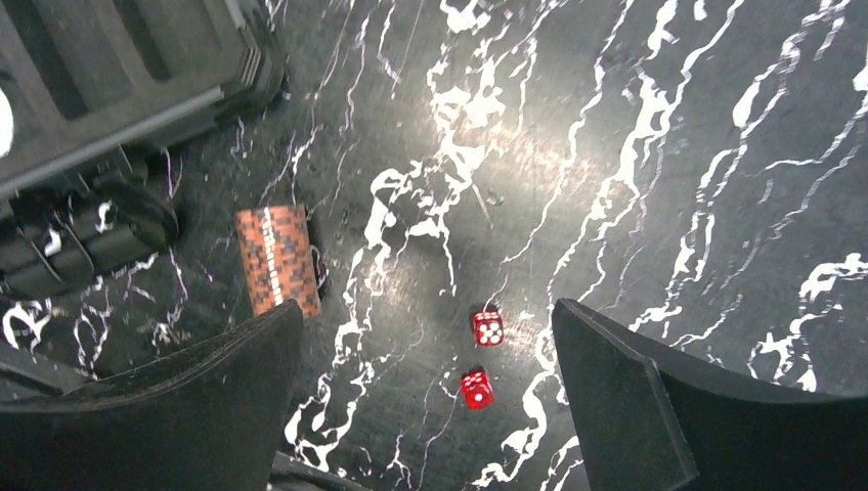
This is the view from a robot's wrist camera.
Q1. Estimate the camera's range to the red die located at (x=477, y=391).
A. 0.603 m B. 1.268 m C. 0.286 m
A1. C.

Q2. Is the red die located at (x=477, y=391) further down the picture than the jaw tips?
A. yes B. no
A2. A.

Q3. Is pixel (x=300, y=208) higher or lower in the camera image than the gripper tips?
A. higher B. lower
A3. A.

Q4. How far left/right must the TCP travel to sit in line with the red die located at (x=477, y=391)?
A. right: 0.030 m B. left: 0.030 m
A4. A.

